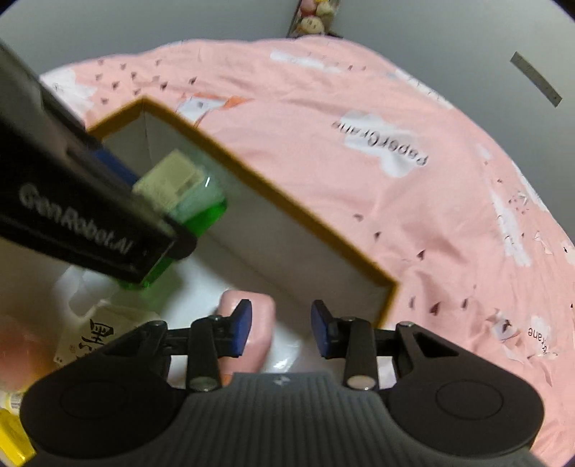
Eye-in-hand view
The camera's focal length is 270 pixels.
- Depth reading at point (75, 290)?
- 179 mm
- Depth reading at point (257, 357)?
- 174 mm
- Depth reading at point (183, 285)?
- 216 mm
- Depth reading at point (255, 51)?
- 491 mm
